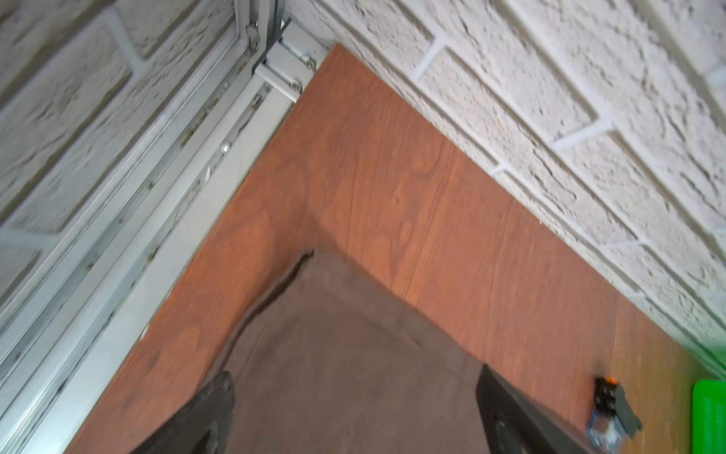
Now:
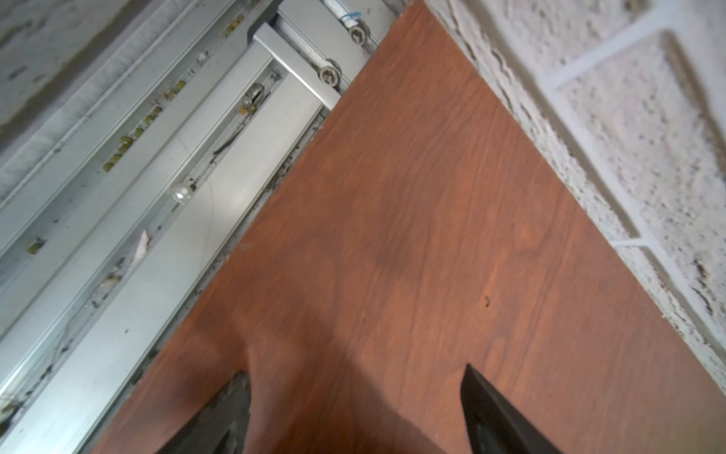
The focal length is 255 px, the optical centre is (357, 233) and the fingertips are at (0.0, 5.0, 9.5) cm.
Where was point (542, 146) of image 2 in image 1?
[425, 115]
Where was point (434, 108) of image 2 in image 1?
[353, 96]
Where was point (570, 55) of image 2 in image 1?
[416, 62]
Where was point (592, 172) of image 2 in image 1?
[456, 126]
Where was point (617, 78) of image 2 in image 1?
[439, 70]
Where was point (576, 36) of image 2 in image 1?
[414, 52]
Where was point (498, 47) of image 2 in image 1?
[384, 62]
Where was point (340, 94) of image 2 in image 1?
[300, 94]
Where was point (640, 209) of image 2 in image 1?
[488, 143]
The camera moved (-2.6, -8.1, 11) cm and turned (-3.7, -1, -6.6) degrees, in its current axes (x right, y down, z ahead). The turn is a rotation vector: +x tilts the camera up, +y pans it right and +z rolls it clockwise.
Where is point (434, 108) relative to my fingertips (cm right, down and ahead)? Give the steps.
Match in image 1: (353, 96)
Lens distortion: small
With the camera's turn undone = (353, 96) rotated by (3.7, 1, 6.6) degrees = (375, 75)
Shift in x = 375 − 434 = -59 px
Pixels from centre = 375 − 357 = 18 px
Depth = (focal length × move right − pixels from centre × move ahead) / shift = (255 × (-2.6) − 18 × 11) / (-59) = (-663 − 198) / (-59) = -861 / (-59) = 14.6 cm
Right of the camera ≈ 4.4 cm
Down from the camera ≈ -6.7 cm
From the fingertips = (right, down, depth) − fingertips = (4.4, -6.7, 14.6) − (0.0, 5.0, 9.5) = (4.4, -11.7, 5.1) cm
Is that point where the fingertips would close? no
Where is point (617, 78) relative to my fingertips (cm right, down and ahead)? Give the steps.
Match in image 1: (439, 70)
Lens distortion: small
With the camera's turn undone = (439, 70) rotated by (3.7, 1, 6.6) degrees = (468, 56)
Shift in x = 468 − 617 = -149 px
Pixels from centre = 468 − 357 = 111 px
Depth = (focal length × move right − pixels from centre × move ahead) / shift = (255 × (-2.6) − 111 × 11) / (-149) = (-663 − 1221) / (-149) = -1884 / (-149) = 12.6 cm
Right of the camera ≈ 12.9 cm
Down from the camera ≈ -7.2 cm
From the fingertips = (right, down, depth) − fingertips = (12.9, -7.2, 12.6) − (0.0, 5.0, 9.5) = (12.9, -12.2, 3.1) cm
Is that point where the fingertips would close? no
